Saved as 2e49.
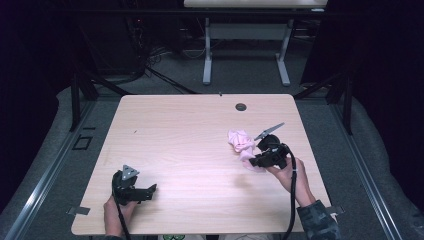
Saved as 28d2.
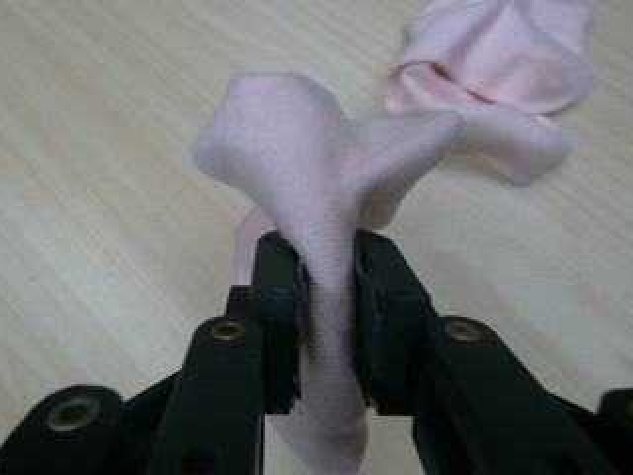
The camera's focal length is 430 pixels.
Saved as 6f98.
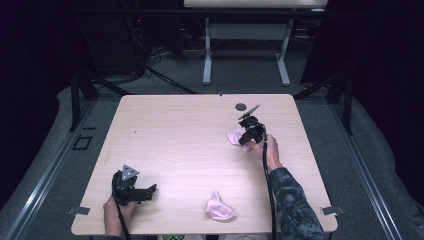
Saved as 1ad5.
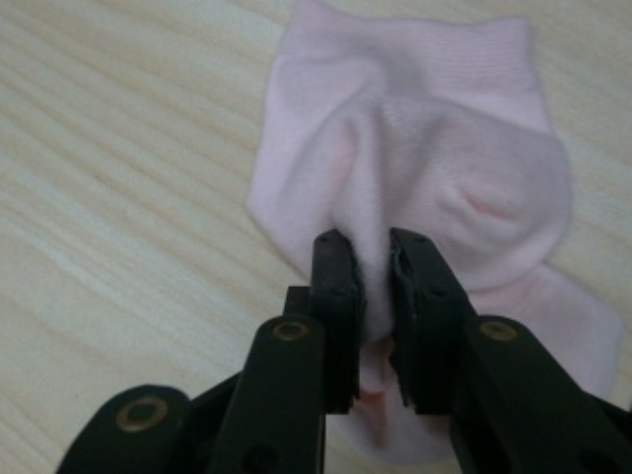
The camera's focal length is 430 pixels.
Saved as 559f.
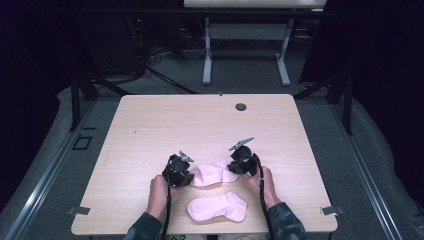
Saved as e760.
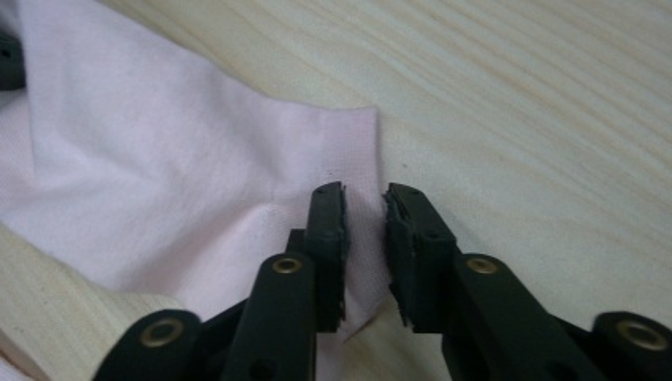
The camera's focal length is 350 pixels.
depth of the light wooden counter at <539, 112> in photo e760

12 centimeters

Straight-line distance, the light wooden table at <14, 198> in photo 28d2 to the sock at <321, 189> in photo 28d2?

21 centimeters

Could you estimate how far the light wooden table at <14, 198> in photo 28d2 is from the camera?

22 centimeters

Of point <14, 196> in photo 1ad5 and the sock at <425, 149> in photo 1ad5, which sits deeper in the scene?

Point <14, 196> in photo 1ad5

